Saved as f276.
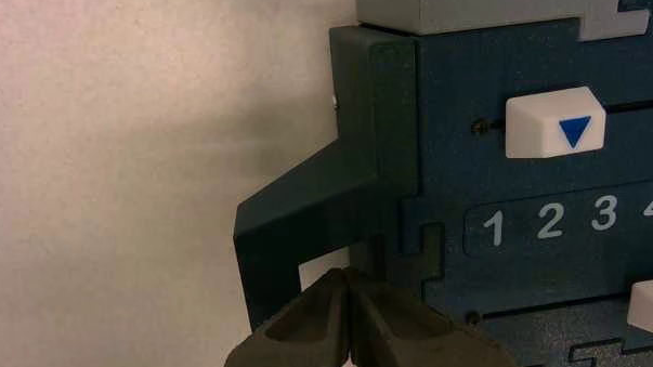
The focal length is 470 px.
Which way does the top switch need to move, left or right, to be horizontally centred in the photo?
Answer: left
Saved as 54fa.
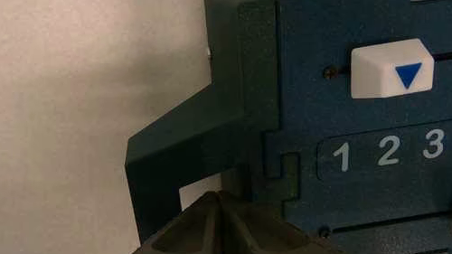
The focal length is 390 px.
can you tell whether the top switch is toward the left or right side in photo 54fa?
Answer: right
